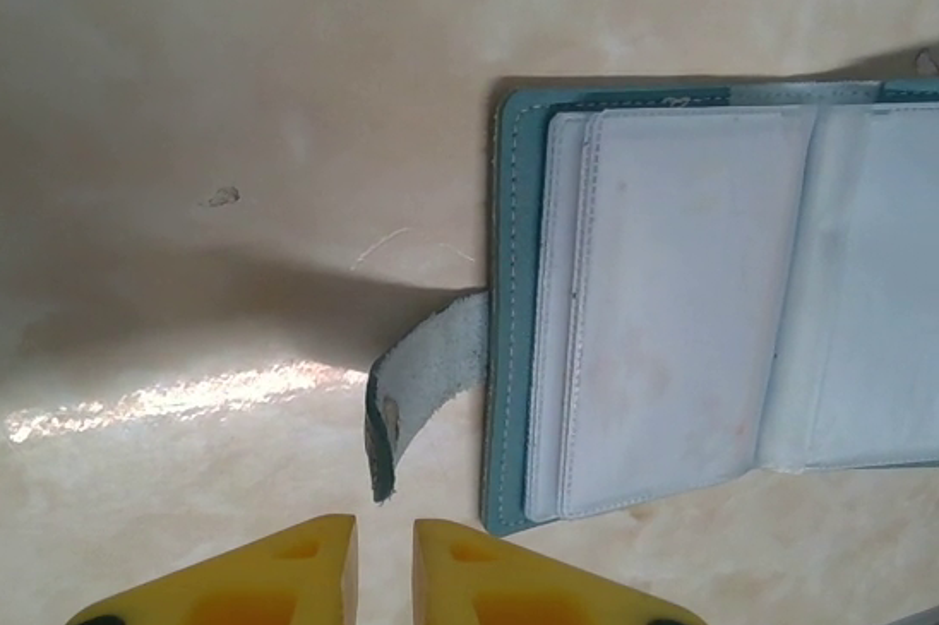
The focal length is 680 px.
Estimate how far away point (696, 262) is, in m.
0.153
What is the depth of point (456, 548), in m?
0.080
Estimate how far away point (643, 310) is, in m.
0.152
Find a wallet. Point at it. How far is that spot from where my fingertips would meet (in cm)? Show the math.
Where the fingertips would meet: pixel (386, 549), depth ~ 9.4 cm
Wallet: pixel (710, 305), depth ~ 15.8 cm
Ahead = object depth - fingertip depth = 15.8 - 9.4 = 6.4 cm
Right of the fingertips ~ 7.7 cm
Down from the fingertips ~ -3.4 cm
Total distance = sqrt(ahead**2 + right**2 + down**2) = sqrt(6.4**2 + 7.7**2 + (-3.4)**2) = 10.6 cm
